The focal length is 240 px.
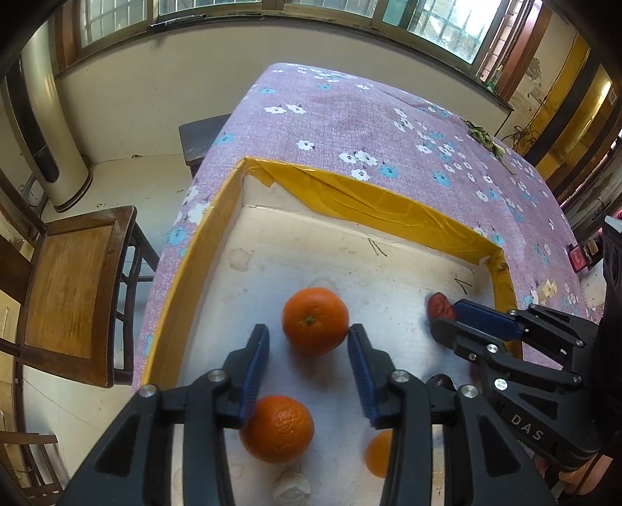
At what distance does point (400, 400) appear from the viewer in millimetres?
67

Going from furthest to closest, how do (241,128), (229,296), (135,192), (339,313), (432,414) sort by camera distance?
(135,192) > (241,128) > (229,296) > (339,313) > (432,414)

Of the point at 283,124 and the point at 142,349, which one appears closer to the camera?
the point at 142,349

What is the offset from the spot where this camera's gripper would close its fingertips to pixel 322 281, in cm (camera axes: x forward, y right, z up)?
(2.4, 1.0, 2.6)

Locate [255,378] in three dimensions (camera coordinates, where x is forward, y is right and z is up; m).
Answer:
(0.081, -0.019, -0.041)

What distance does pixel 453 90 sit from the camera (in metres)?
0.803

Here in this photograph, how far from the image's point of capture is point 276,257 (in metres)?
0.155

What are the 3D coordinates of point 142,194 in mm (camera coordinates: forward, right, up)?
(1070, -927, 413)

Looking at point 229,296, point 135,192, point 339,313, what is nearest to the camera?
point 339,313

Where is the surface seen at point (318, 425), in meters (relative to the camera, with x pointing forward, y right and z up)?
(0.113, 0.006, -0.088)

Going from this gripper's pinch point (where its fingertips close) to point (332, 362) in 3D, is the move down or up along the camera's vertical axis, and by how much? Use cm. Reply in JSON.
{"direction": "down", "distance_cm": 2.0}

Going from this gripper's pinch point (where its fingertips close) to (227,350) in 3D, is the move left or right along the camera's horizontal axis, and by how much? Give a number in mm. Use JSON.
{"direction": "left", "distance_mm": 44}

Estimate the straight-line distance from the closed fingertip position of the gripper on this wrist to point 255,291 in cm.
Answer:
3.9

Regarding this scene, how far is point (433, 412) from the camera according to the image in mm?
60

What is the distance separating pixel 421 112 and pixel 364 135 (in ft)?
0.816

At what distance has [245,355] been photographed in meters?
0.087

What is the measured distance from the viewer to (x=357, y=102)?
0.307 metres

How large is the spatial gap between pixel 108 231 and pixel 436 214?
64.5 centimetres

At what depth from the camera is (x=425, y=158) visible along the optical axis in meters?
0.274

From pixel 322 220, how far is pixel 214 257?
82 mm

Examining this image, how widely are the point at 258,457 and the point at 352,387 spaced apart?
0.227 feet

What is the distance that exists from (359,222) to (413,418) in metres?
0.142

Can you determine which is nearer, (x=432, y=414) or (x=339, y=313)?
(x=432, y=414)

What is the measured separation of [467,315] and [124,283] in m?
0.652

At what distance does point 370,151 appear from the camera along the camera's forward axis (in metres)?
0.251

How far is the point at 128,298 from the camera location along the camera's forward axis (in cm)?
47.2

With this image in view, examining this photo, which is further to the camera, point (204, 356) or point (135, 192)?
point (135, 192)
